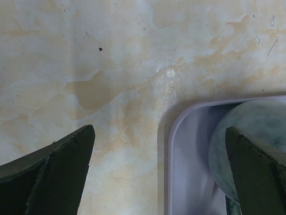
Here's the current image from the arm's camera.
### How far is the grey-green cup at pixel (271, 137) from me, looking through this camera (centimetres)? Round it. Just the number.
15

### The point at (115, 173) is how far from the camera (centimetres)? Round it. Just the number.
20

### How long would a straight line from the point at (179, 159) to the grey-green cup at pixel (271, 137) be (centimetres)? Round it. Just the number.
9

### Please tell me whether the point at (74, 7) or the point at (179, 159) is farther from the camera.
point at (179, 159)

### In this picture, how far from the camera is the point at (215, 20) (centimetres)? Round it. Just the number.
20

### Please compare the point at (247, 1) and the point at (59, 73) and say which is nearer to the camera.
point at (59, 73)

